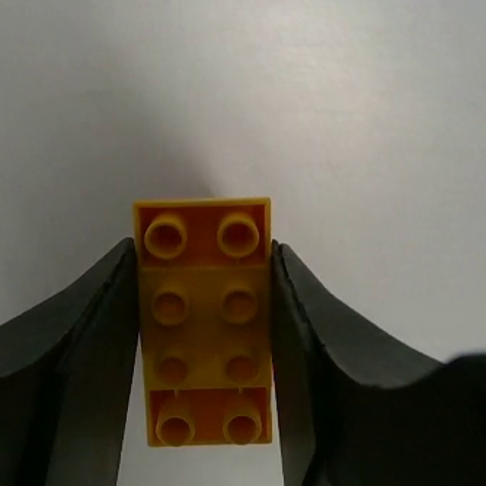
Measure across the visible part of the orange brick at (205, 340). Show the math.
True size: about 6.3 cm
Edges: (202, 201), (208, 444)
Size in pixels = sqrt((208 - 202)^2 + (444 - 201)^2) = 243 px
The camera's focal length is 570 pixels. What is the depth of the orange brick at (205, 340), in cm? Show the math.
Depth = focal length * true size / size in pixels = 570 * 6.3 / 243 = 14.8 cm
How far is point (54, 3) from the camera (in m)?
0.185
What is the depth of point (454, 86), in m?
0.198
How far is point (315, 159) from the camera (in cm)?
20.0
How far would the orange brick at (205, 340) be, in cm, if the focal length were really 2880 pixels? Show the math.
Depth = focal length * true size / size in pixels = 2880 * 6.3 / 243 = 74.7 cm
